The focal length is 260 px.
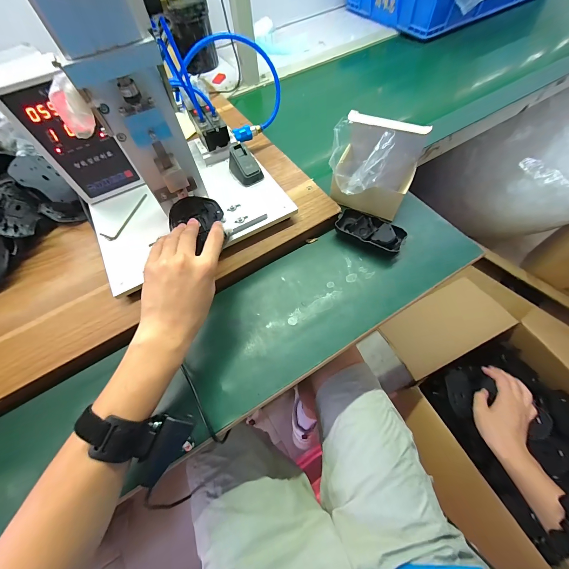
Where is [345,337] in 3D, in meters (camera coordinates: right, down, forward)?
(0.087, 0.076, 0.377)

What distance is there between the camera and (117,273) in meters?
0.392

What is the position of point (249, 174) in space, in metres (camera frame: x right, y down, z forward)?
(-0.059, -0.184, 0.444)

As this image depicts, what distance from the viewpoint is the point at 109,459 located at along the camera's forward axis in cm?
23.7

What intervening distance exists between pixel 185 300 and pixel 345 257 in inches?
10.51

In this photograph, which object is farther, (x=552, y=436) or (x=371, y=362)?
(x=371, y=362)

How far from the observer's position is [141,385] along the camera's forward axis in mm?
256

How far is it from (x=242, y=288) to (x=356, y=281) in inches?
7.25

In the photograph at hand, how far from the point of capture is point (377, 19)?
86.2 cm

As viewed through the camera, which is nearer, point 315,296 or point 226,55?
point 315,296

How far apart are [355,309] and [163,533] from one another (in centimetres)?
101.2

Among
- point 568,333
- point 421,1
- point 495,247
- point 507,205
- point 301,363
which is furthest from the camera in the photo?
point 495,247

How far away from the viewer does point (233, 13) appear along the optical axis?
2.010 ft

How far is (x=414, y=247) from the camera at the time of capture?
44.0 centimetres

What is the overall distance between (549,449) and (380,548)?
584 mm

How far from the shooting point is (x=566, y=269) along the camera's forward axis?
1.006m

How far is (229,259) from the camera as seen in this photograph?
414 millimetres

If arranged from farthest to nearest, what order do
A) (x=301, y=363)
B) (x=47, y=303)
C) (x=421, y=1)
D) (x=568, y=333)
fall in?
(x=568, y=333), (x=421, y=1), (x=47, y=303), (x=301, y=363)

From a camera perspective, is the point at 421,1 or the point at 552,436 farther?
the point at 421,1

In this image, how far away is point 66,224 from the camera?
477 mm

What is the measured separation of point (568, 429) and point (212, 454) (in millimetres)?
867

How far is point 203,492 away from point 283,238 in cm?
42.5

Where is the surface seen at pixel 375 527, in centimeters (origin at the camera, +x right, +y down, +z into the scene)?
(13.0, 34.7, 37.7)
